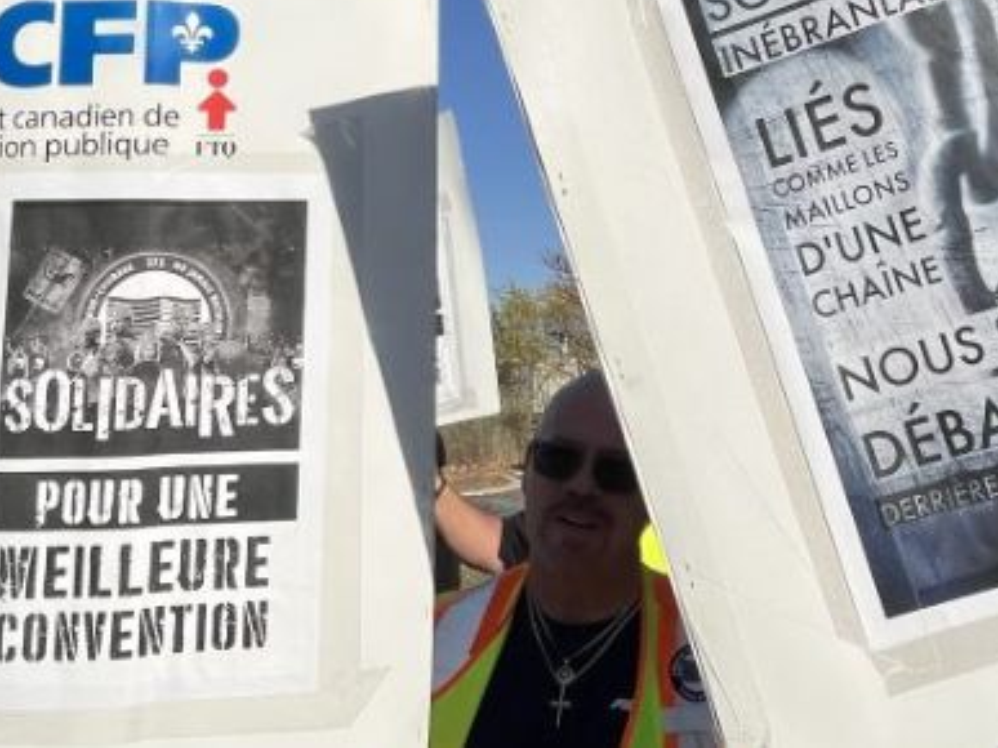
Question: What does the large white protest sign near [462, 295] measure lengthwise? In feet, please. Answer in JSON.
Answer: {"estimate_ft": 2.0}

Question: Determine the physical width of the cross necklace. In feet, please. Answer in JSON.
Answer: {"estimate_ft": 0.4}

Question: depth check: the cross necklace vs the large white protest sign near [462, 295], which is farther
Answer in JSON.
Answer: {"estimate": "large white protest sign"}

